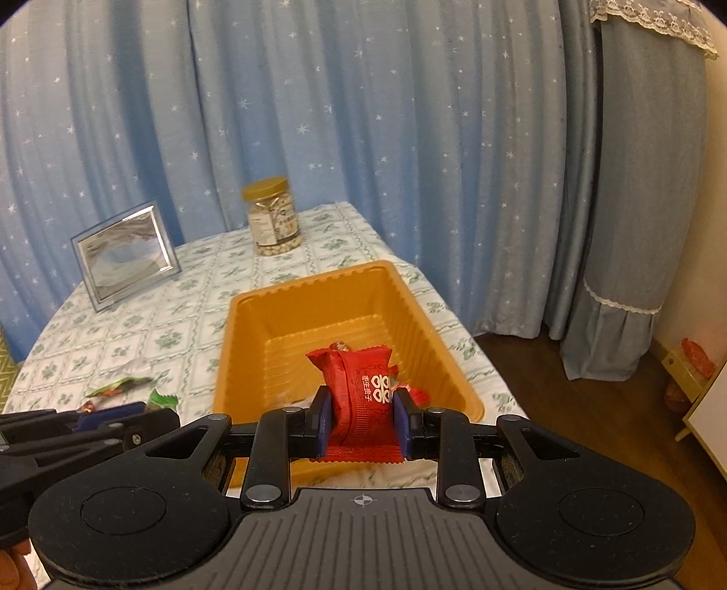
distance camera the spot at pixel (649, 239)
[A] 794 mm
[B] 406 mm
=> A
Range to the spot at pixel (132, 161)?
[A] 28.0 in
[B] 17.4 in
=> A
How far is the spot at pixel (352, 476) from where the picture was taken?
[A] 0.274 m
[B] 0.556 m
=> A
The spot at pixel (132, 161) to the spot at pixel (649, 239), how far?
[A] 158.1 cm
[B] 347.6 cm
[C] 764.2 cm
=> A
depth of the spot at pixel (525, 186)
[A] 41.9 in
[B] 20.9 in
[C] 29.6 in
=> A
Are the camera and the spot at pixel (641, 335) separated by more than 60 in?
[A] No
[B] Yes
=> A
